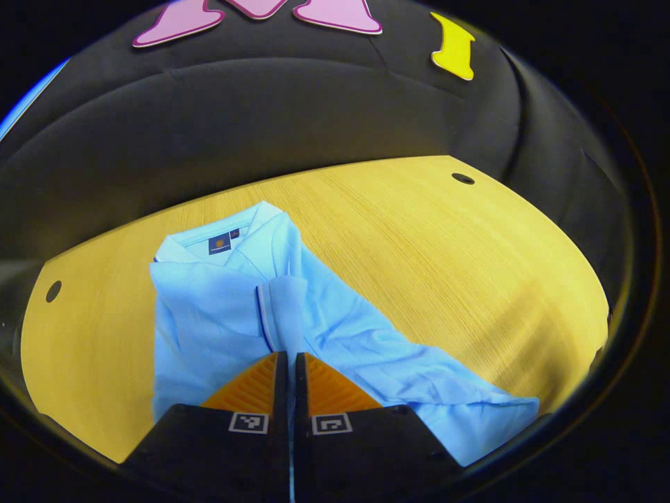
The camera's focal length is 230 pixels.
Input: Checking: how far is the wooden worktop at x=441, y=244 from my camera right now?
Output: The wooden worktop at x=441, y=244 sits 0.252 metres from the camera.
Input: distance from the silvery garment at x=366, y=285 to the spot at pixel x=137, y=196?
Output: I can't answer that: there isn't a silvery garment in the photo.
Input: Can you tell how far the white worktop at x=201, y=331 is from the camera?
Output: I'd need a view that shows the white worktop, and this one doesn't.
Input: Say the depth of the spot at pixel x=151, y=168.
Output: The estimated depth of the spot at pixel x=151, y=168 from the camera is 0.227 metres.
